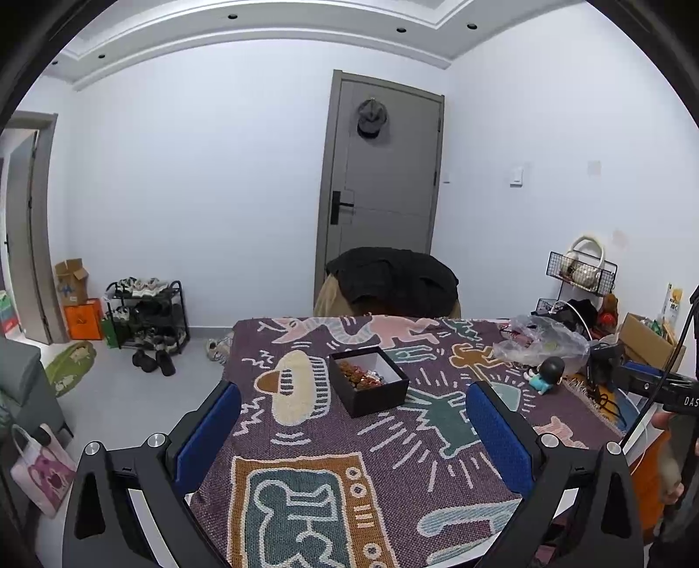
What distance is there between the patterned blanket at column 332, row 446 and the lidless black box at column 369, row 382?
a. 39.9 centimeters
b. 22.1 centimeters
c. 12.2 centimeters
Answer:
c
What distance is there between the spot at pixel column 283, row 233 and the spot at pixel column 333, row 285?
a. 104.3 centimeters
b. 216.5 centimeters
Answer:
a
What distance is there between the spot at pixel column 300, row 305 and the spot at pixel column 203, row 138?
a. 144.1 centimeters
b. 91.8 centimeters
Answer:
a
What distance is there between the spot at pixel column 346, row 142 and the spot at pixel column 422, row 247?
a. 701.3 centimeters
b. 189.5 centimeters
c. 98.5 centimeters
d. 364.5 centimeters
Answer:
c
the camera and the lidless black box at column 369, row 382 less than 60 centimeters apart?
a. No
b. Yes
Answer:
b
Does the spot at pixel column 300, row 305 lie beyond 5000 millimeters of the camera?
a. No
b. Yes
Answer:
a
